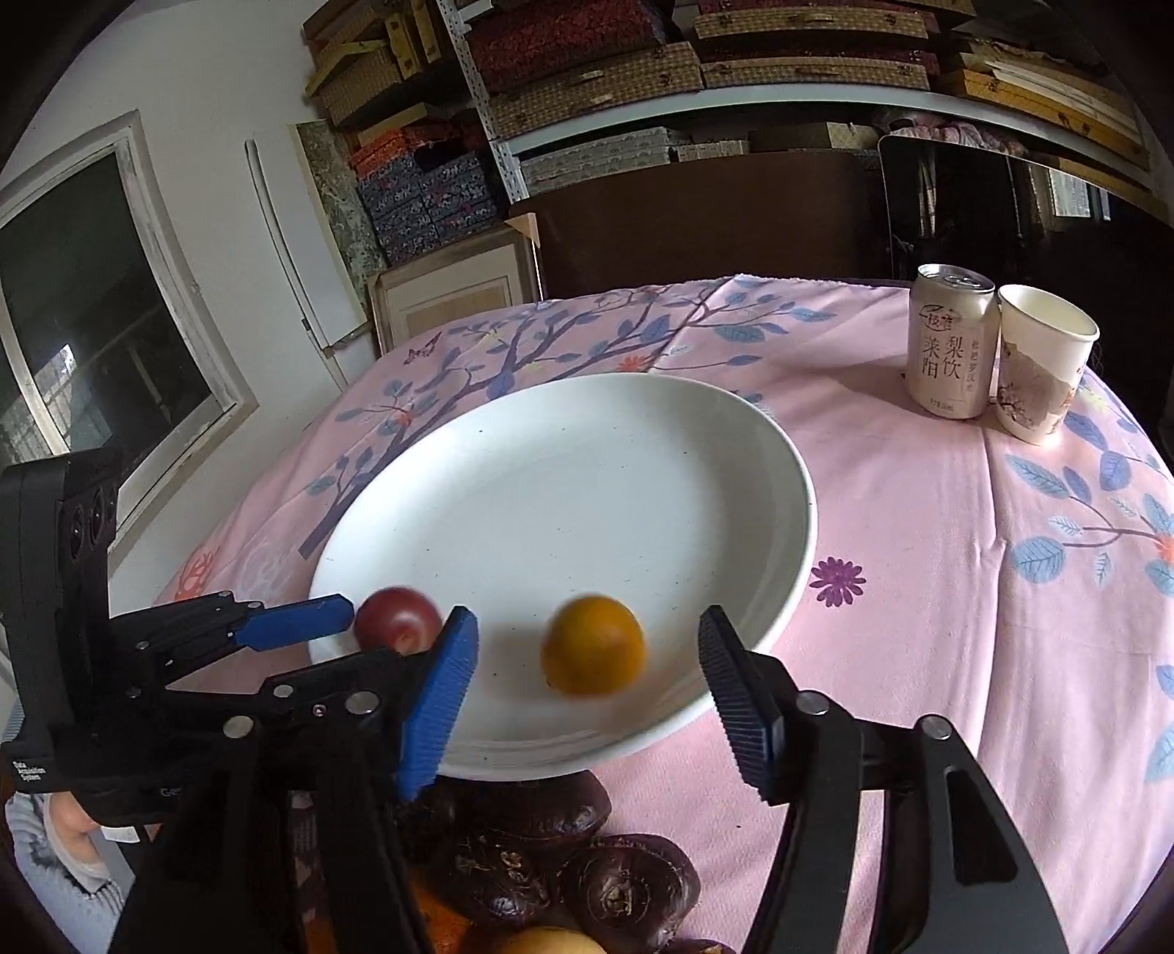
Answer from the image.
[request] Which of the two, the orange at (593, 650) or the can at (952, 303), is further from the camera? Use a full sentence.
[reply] Out of the orange at (593, 650) and the can at (952, 303), the one further from the camera is the can.
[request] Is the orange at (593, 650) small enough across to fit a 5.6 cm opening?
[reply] Yes
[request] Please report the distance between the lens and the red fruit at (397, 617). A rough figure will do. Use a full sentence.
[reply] The estimated depth of the red fruit at (397, 617) from the camera is 17 cm.
